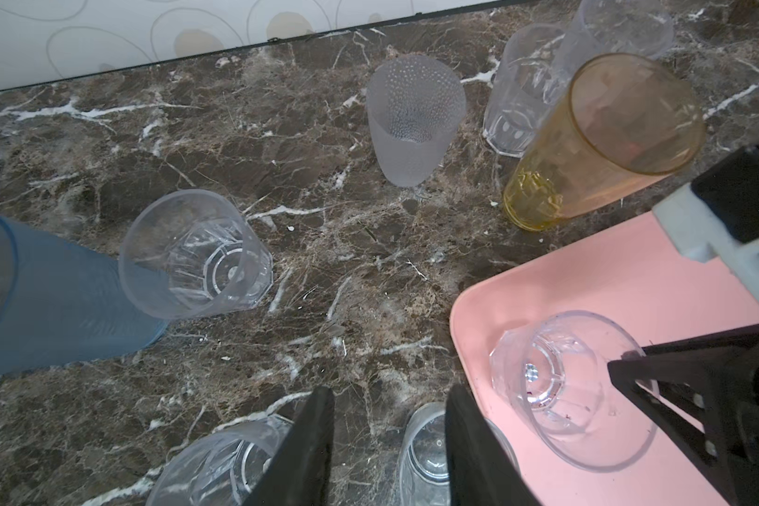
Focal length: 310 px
Does the tall amber-yellow translucent tumbler at (629,117) have to shift right to be in line with the gripper, which stays put? True or false?
False
Versus the frosted whitish dimpled tumbler at (414,90), is the salmon-pink rectangular tray at (620,275) further right or further left in the image?
Right
To reach the salmon-pink rectangular tray at (620,275), which vertical direction in the picture must the tall amber-yellow translucent tumbler at (629,117) travel?
Down
In the photo, which way is away from the frosted whitish dimpled tumbler at (414,90) for the gripper, vertically speaking?
Down
